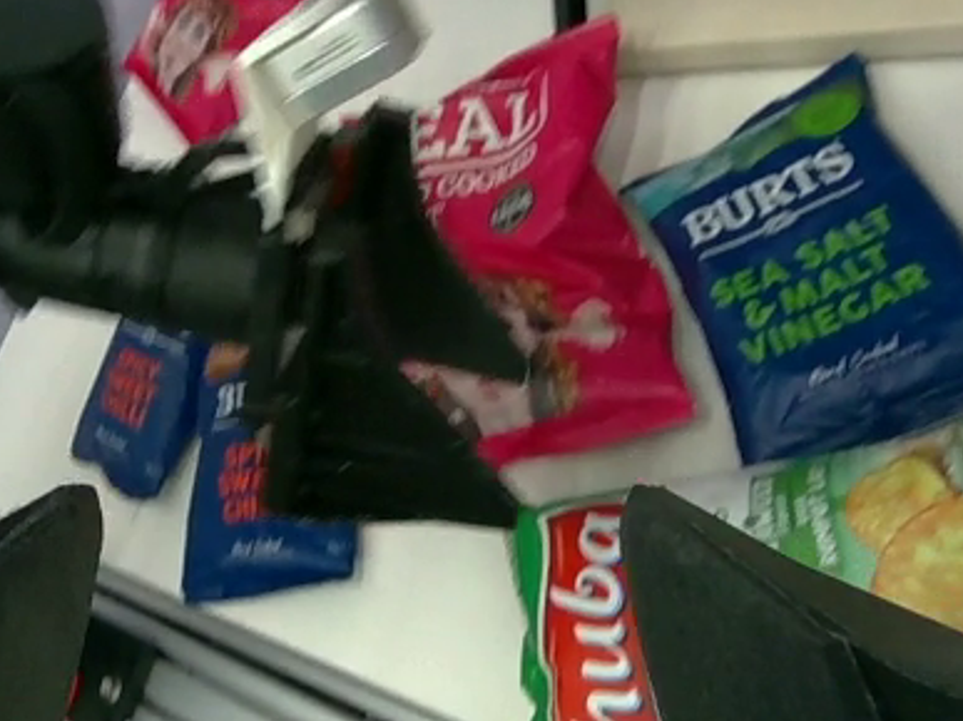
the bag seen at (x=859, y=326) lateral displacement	right by 8.6 inches
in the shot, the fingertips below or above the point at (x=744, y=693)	above
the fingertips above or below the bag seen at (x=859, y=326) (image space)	below
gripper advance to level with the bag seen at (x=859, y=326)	8.1 inches
